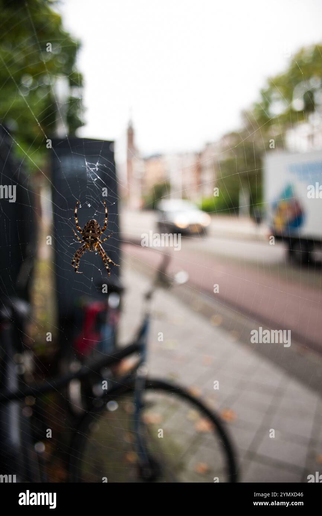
> Please report the distance between the lens and the bicycle wheel near x=161, y=435.
1.93 m
> What is the true length of the bicycle tire near x=151, y=388, not its size in pixels?
0.57 m
> which is bigger between the bicycle wheel near x=161, y=435 and the paving stone near x=268, y=473
the bicycle wheel
